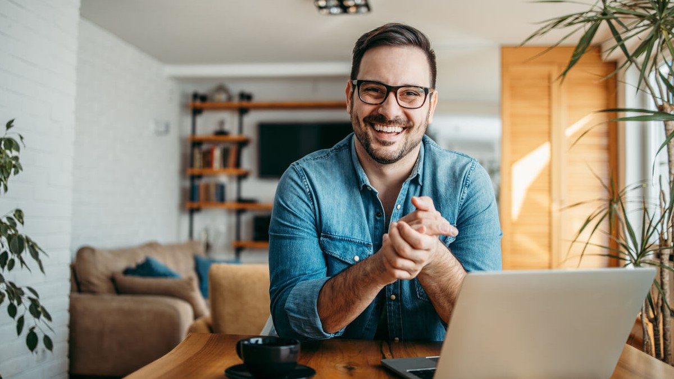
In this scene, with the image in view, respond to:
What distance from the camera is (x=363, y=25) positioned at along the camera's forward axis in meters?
4.30

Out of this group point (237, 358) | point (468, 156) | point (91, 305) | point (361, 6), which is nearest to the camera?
point (237, 358)

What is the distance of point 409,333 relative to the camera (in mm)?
1272

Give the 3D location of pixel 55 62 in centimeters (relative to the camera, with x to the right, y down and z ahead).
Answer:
(-146, -66, 281)

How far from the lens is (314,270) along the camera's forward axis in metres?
1.21

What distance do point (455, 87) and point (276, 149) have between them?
79.1 inches

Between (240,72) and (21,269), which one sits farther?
(240,72)

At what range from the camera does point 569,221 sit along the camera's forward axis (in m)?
4.52

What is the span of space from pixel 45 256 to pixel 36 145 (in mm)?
564

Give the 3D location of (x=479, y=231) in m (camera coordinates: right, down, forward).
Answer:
(0.34, 0.10, 1.30)

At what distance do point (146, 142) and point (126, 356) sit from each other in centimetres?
256

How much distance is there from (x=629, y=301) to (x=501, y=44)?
168 inches

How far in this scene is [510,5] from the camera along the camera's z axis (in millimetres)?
3781

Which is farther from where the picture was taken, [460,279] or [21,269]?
[21,269]

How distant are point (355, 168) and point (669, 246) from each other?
1309 millimetres

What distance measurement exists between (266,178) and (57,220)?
3.26 meters

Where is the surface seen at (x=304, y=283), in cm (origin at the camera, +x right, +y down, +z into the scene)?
(-7, 19, 112)

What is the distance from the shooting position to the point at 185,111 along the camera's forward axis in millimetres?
6105

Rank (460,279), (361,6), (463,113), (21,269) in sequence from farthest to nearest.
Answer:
(463,113)
(361,6)
(21,269)
(460,279)

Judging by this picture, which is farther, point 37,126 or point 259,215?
point 259,215

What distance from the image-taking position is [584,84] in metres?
4.58

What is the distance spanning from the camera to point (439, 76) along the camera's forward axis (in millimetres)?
5000

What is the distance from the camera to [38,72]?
8.82 ft
